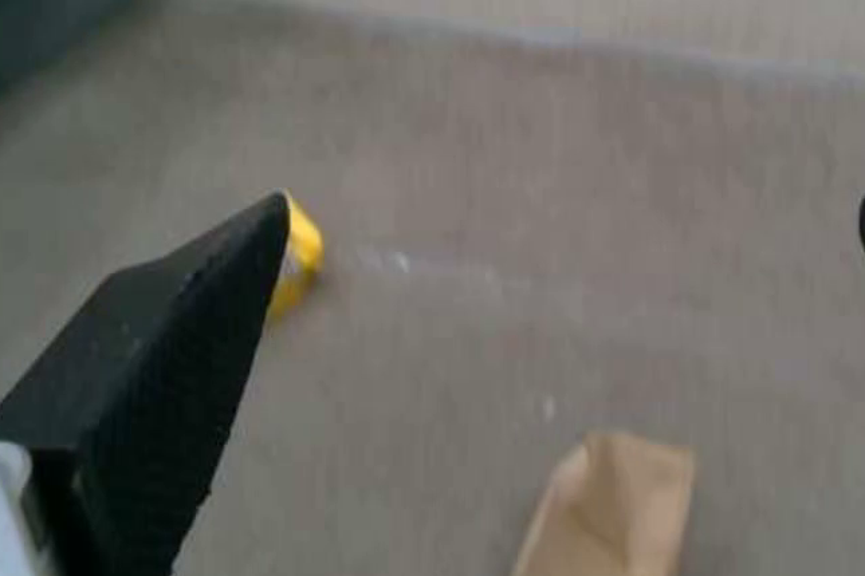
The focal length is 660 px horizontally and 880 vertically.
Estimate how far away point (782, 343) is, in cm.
55.0
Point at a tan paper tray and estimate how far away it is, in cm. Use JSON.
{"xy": [609, 535], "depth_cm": 39.6}
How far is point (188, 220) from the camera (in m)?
0.645
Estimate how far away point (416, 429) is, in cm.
47.9
